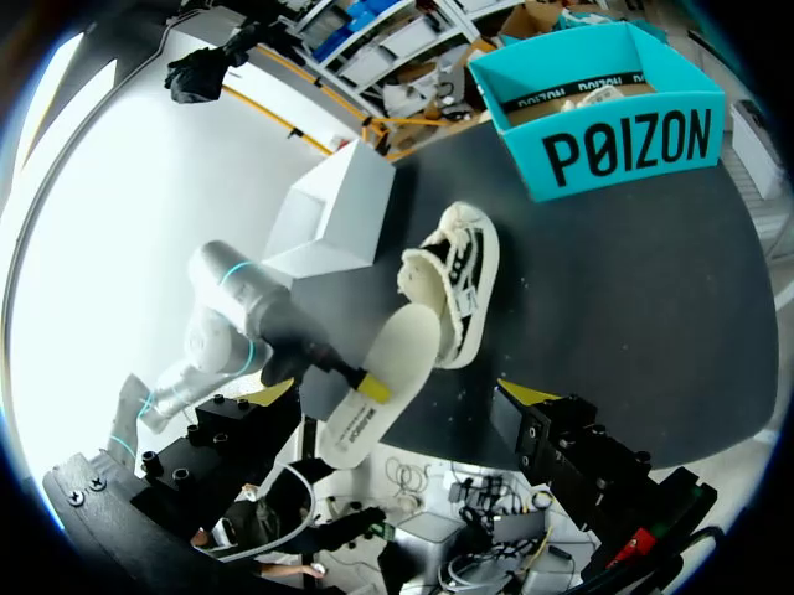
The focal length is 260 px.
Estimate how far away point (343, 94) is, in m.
1.86
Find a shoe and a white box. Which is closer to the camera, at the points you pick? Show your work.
Shoe: pixel (448, 275), depth ≈ 31.6 cm
White box: pixel (326, 228), depth ≈ 49.7 cm
Depths: 31.6 < 49.7
Closer: shoe
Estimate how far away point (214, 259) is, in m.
0.34
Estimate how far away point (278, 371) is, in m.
0.29
